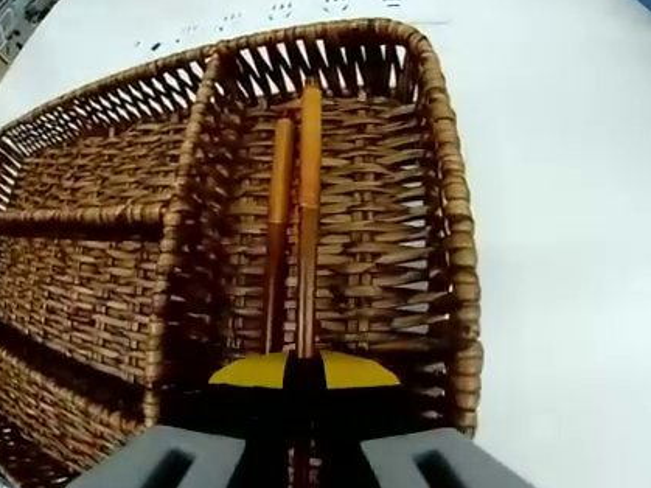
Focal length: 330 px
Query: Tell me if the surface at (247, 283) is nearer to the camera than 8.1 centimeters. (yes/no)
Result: No.
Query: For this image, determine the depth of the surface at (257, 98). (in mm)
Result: About 164 millimeters.
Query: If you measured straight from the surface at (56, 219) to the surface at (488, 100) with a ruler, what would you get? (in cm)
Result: About 24.7 centimeters.
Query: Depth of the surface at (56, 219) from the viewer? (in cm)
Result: About 12.4 centimeters.
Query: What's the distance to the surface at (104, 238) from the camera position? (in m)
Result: About 0.161 meters.
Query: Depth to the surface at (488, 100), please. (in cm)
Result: About 16.4 centimeters.
